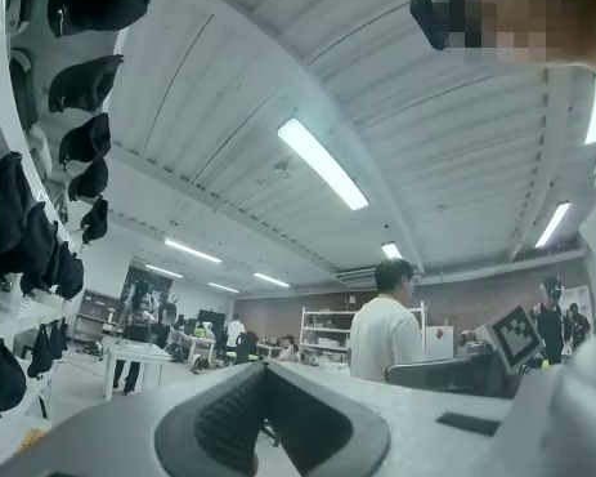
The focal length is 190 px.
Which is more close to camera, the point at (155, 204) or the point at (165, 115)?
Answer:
The point at (165, 115).
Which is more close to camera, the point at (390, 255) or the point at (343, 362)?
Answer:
The point at (390, 255).
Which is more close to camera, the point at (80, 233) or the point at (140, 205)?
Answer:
The point at (80, 233).
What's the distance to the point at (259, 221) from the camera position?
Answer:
312 cm.
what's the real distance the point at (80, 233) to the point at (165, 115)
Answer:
132 cm.
